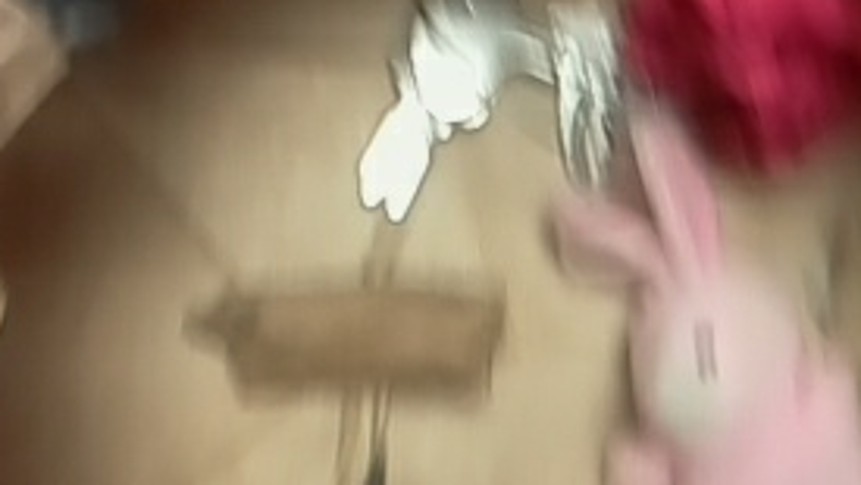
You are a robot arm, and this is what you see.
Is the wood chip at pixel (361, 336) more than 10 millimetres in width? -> Yes.
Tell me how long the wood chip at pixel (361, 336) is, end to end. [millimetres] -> around 67 millimetres
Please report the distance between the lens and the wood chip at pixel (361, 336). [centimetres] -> I'd say 22.7 centimetres.
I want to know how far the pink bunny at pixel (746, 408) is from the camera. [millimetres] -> Estimated at 213 millimetres.
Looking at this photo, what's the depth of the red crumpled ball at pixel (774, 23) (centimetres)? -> The red crumpled ball at pixel (774, 23) sits about 20.5 centimetres away.
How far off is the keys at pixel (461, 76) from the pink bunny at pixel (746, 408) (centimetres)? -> Approximately 9.5 centimetres.
